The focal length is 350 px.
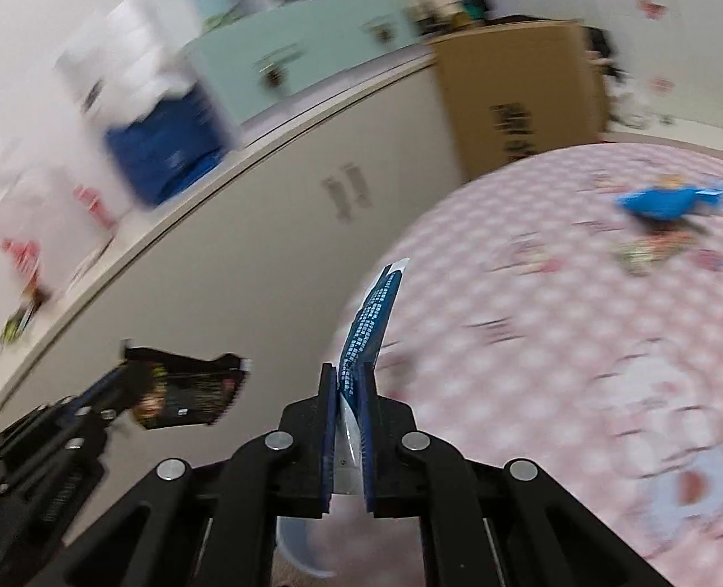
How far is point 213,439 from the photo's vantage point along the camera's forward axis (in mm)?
712

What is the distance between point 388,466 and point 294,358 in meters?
0.79

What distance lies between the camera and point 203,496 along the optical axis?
6.0 centimetres

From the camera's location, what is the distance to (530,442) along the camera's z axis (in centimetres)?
15.9

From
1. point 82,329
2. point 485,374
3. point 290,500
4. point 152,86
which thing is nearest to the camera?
point 290,500

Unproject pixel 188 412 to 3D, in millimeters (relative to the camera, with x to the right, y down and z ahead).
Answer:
(-100, 71, 177)

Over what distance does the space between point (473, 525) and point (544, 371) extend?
165 mm

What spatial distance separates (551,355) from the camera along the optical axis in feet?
0.63

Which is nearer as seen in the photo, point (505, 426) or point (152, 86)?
point (505, 426)

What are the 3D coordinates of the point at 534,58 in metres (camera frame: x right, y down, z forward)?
(0.465, -0.610, 0.677)

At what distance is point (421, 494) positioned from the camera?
0.06m

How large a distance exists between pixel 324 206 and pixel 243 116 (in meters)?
0.29

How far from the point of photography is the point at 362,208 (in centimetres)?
86.2

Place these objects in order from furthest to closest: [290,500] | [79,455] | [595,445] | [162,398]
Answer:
[162,398], [595,445], [79,455], [290,500]

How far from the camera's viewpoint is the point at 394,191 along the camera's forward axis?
926 mm

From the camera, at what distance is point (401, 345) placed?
24.4 centimetres

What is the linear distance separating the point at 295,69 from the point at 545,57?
2.130ft

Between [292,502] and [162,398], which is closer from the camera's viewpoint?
[292,502]

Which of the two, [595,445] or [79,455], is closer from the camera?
[79,455]

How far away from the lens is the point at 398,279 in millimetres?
153

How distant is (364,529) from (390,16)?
47.85 inches

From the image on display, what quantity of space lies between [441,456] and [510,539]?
2.5 cm

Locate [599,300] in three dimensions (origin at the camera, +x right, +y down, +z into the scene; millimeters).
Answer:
(165, 6, 201)
